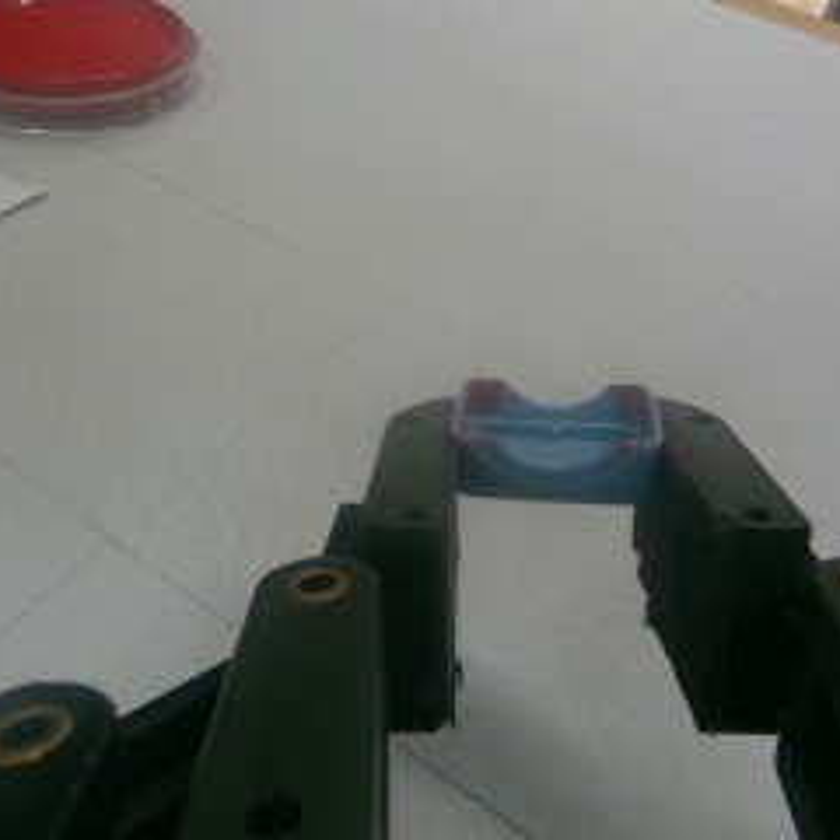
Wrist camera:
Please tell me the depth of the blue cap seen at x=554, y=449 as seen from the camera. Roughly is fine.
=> 3 in
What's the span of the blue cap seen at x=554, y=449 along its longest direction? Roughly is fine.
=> 1 in
